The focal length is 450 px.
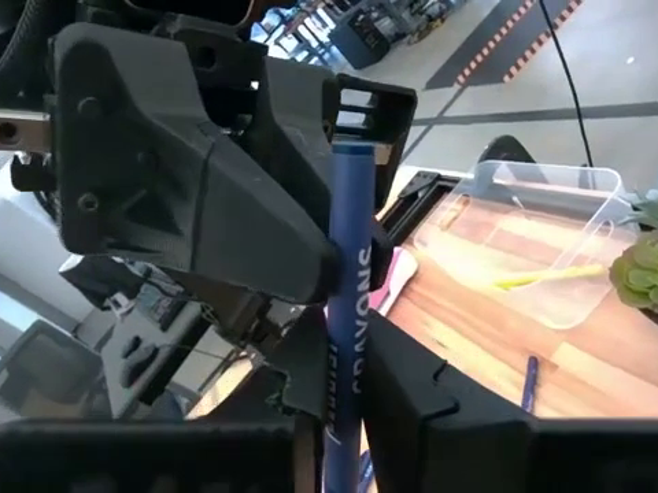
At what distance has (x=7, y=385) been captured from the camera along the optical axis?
1.604 m

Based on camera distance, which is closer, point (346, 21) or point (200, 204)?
point (200, 204)

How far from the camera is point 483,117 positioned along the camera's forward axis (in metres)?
2.524

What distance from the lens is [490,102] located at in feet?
8.456

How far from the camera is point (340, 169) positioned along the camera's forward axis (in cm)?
8.5

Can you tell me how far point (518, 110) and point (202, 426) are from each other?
258.9cm

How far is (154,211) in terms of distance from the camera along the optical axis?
0.367 feet

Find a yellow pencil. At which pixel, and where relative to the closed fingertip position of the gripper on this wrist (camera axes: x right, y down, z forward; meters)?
(546, 277), offset (0.224, 0.013, 0.369)

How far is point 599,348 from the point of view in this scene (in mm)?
396

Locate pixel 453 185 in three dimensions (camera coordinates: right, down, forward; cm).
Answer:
(18.9, -9.4, 69.6)

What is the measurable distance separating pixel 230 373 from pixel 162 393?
0.299 metres

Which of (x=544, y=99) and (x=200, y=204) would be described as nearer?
(x=200, y=204)

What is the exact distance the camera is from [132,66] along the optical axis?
0.105 meters

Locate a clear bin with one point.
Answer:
(546, 170)

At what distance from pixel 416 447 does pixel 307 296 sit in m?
0.034

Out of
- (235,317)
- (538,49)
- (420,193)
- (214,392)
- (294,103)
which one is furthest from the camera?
(538,49)

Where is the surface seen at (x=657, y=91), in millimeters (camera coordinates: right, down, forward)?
(1241, -589, 1754)

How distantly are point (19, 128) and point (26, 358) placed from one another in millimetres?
1947

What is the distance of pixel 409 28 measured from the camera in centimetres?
436.7
